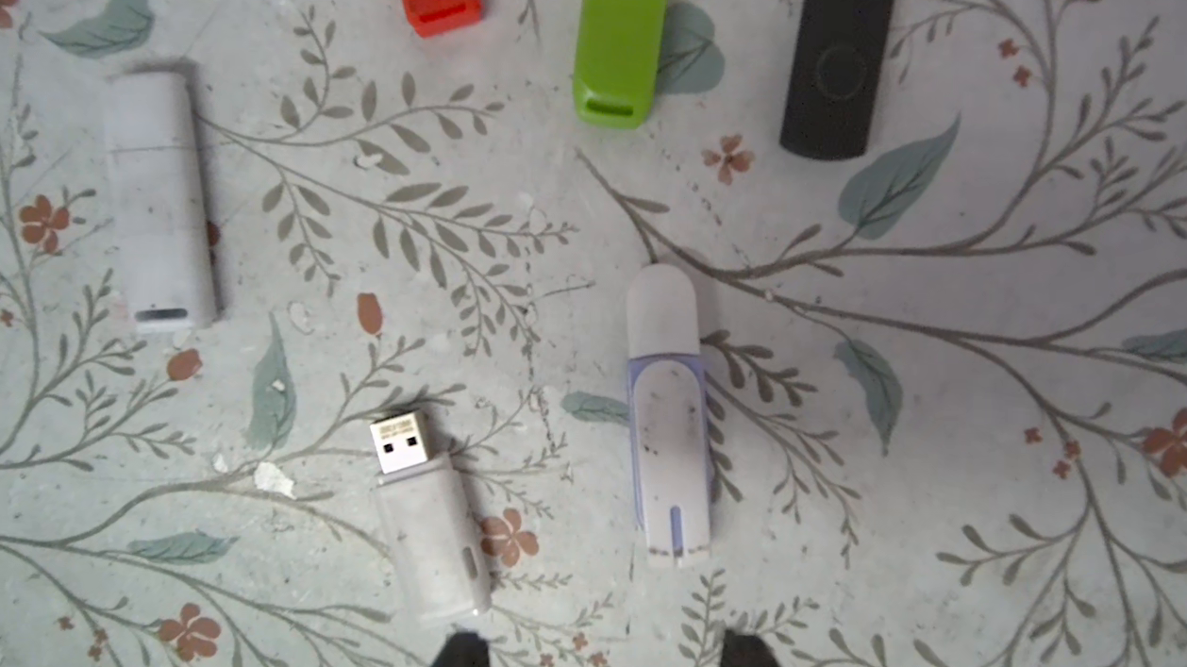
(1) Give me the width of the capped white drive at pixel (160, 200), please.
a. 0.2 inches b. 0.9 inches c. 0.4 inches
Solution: b.
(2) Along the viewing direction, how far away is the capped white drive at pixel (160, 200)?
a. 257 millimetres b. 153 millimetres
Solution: b.
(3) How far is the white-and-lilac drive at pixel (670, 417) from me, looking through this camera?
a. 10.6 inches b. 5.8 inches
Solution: b.
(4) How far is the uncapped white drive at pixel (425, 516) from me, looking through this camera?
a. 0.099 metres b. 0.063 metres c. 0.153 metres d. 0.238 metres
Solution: c.
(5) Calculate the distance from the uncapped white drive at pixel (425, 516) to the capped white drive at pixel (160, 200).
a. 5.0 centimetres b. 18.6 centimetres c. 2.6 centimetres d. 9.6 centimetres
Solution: d.
